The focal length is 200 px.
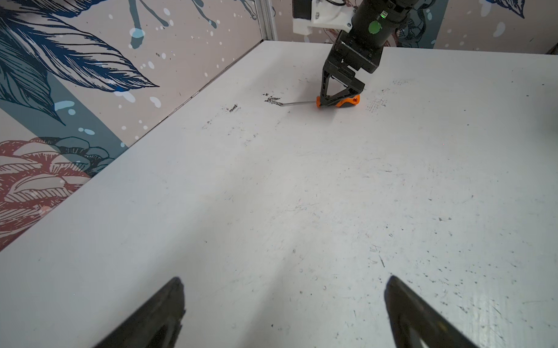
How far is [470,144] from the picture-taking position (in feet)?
0.950

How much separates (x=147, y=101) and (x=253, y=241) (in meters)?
0.428

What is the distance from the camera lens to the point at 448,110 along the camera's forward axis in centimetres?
33.7

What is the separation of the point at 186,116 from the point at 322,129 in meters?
0.313

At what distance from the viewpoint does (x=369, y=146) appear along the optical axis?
321mm

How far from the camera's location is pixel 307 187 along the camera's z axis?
29.7cm

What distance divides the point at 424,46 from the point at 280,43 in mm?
404

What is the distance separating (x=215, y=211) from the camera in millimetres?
301

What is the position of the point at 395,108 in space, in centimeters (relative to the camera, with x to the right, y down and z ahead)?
(21.1, -11.1, 36.3)

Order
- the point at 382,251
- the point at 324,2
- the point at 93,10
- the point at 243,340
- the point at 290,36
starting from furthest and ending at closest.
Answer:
the point at 290,36
the point at 93,10
the point at 324,2
the point at 382,251
the point at 243,340

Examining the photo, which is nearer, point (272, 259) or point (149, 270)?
point (272, 259)

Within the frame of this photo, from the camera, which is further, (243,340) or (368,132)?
(368,132)

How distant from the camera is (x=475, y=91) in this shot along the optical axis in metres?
0.352

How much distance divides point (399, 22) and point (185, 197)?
38.3cm

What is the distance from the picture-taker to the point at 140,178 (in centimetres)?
37.3

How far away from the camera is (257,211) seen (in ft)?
0.943

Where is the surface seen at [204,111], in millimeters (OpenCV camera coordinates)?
(-170, -136, 473)

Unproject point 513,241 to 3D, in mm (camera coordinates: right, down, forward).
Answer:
(243, 65, 209)

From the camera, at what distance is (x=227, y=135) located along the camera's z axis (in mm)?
403

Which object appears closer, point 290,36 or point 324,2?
point 324,2

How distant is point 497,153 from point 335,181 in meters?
0.220

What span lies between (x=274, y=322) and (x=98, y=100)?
1.620 feet

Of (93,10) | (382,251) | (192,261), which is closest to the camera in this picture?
(382,251)
